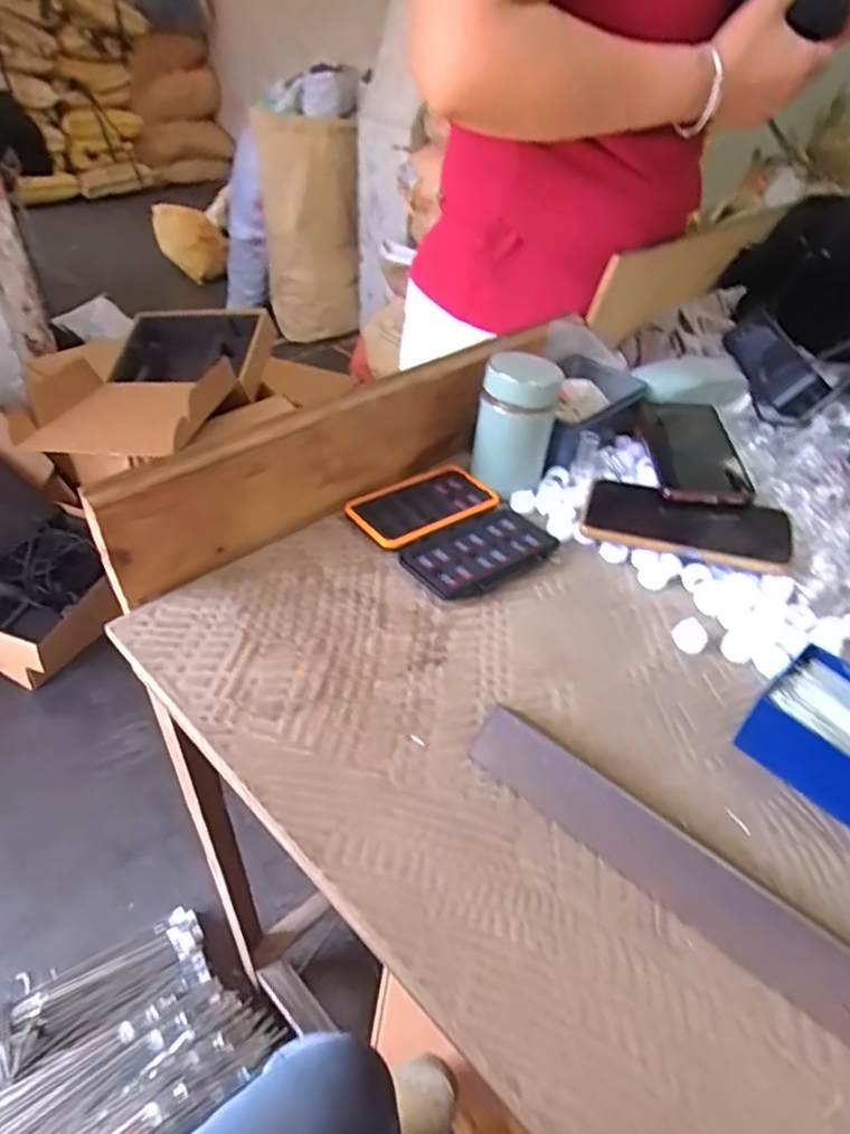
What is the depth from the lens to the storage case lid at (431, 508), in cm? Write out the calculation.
Opposite edges: (360, 531), (480, 483)
Physical size parallel to the image plane ≈ 11.5 cm
Size in pixels = √((480 − 360)² + (531 − 483)²) = 129 px
Focal length ≈ 670 px
Distance from the camera = focal length × physical size / size in pixels = 670 × 11.5 / 129 = 59.7 cm
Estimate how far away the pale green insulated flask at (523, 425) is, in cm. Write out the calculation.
Opposite edges: (533, 354), (501, 498)
Physical size parallel to the image plane ≈ 13.3 cm
Size in pixels = √((533 − 501)² + (498 − 354)²) = 148 px
Distance from the camera = focal length × physical size / size in pixels = 670 × 13.3 / 148 = 60.2 cm
